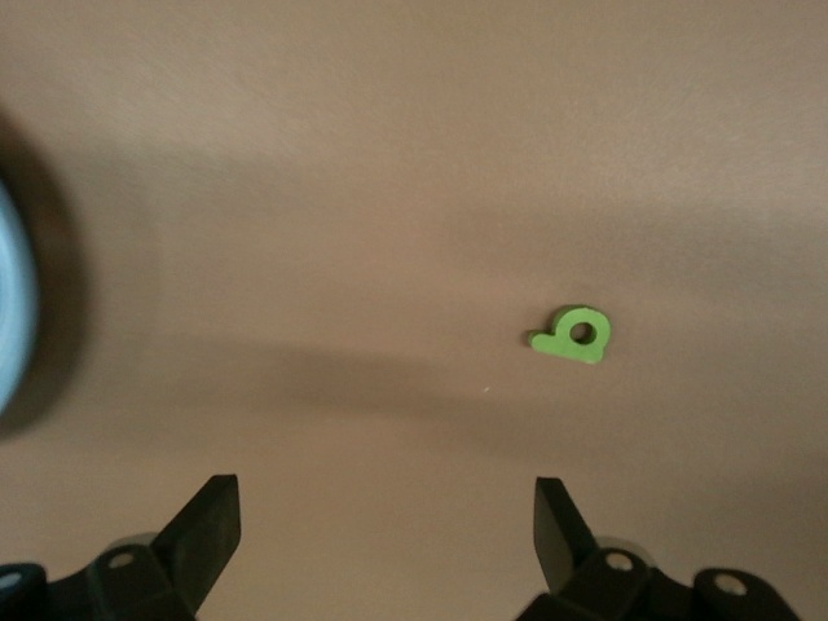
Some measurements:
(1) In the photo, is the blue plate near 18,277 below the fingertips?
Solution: No
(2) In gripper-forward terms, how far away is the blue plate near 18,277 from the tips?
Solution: 2.0 inches
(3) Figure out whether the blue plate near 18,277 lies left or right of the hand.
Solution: Left
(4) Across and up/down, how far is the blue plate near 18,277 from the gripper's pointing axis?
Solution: Left: 6.2 inches, up: 2.9 inches
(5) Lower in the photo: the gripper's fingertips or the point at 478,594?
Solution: The point at 478,594
